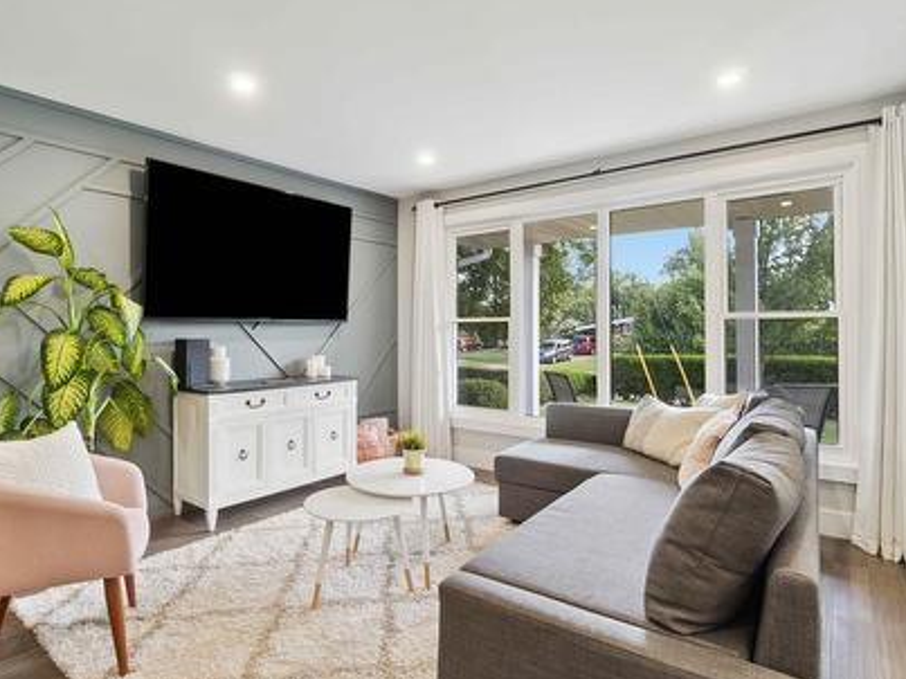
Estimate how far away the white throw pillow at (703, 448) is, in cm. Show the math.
Edge pixels: (729, 407), (681, 489)
Real span ~ 41.4 cm
Span in the image = sqrt((729 - 681)**2 + (489 - 407)**2) = 95 px
Focal length ~ 530 px
Distance from the camera = focal length * real span / span in the image = 530 * 41.4 / 95 = 231.0 cm
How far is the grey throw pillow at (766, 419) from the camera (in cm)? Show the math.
Edge pixels: (717, 445), (805, 428)
Real span ~ 32.3 cm
Span in the image = sqrt((805 - 717)**2 + (445 - 428)**2) = 90 px
Distance from the camera = focal length * real span / span in the image = 530 * 32.3 / 90 = 190.2 cm
